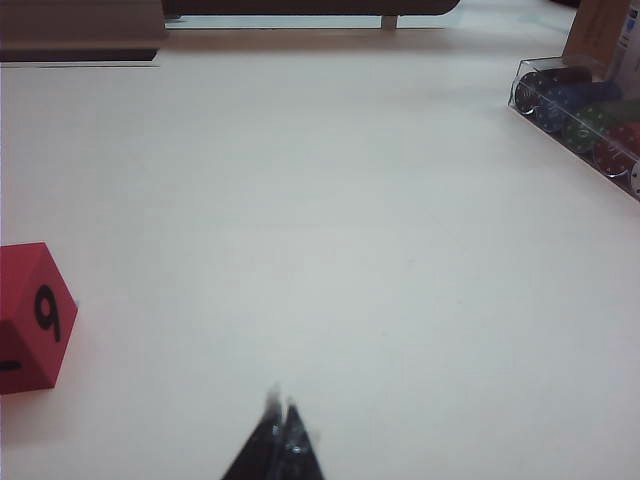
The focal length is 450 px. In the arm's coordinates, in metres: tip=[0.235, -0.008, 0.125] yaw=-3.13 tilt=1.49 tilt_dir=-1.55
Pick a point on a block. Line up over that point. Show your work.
Block: pixel (38, 309)
Going straight down, the gripper lands: below the picture
Offset right in the picture ≈ -0.129 m
Offset up in the picture ≈ 0.096 m
Picture right, in the arm's axes = (cos(yaw), sin(yaw)) = (cos(-3.13), sin(-3.13)) = (-1.000, -0.012)
Picture up, in the arm's axes = (-sin(yaw), cos(yaw)) = (0.012, -1.000)
Move = offset right × picture right + offset up × picture up = -0.129 × (-1.000, -0.012) + 0.096 × (0.012, -1.000) = (0.130, -0.094) m
New position = tip + move = (0.235, -0.008) + (0.130, -0.094) = (0.365, -0.102) m
Distance to move = √(0.130² + (-0.094)²) = 0.160 m
Already lined up (within 0.02 m)? 0.160 ≥ 0.02, so no
